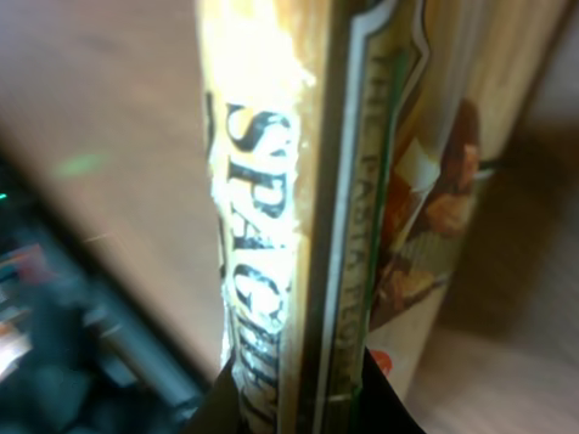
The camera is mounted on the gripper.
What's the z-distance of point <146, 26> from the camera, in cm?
The depth is 16.1 centimeters.
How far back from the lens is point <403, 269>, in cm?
That's 11.4 centimeters.
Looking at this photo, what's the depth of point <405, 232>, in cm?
The depth is 10.7 centimeters.
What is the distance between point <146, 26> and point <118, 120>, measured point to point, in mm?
Approximately 66 millimeters.
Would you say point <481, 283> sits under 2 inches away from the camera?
No.
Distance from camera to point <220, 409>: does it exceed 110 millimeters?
No.
